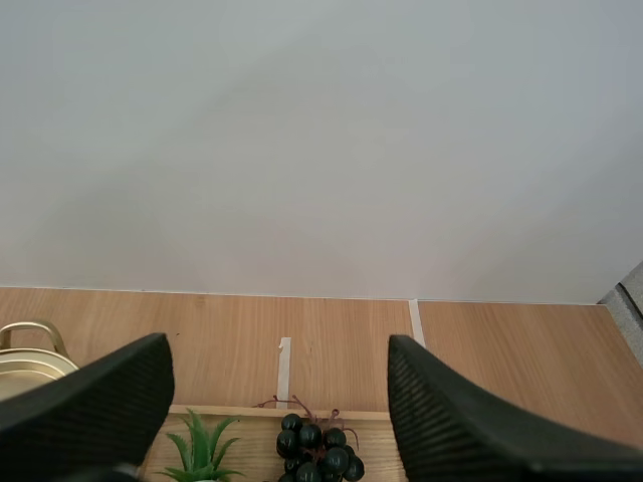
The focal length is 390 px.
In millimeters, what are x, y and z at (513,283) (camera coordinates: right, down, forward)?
(241, 49, 492)

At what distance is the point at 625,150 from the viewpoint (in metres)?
0.34

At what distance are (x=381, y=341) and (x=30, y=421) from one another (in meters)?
0.44

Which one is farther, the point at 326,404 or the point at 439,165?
the point at 326,404

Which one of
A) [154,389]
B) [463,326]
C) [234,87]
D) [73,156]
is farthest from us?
[463,326]

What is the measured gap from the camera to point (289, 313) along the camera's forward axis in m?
0.50

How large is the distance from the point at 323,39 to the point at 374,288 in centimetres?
31.2

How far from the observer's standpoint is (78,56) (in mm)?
276

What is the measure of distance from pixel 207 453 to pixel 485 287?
371 mm

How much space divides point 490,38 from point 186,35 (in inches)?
8.27

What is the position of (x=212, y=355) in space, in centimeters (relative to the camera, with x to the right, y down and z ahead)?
(-13.0, 13.0, 45.3)

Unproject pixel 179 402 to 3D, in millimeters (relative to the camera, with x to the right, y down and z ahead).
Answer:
(-155, 169, 415)

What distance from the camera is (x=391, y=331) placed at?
48.6 centimetres

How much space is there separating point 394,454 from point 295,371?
135 mm

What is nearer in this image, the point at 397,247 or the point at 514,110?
the point at 514,110

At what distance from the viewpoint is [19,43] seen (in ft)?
0.89

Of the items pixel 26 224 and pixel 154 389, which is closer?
pixel 154 389

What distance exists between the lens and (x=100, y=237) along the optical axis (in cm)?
42.5

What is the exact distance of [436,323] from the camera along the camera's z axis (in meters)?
0.50

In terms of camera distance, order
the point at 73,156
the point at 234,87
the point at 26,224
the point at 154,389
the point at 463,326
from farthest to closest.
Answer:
the point at 463,326, the point at 26,224, the point at 73,156, the point at 234,87, the point at 154,389

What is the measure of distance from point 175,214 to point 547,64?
35.0 cm

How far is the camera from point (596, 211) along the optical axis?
1.300 feet

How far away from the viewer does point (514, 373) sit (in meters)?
0.46
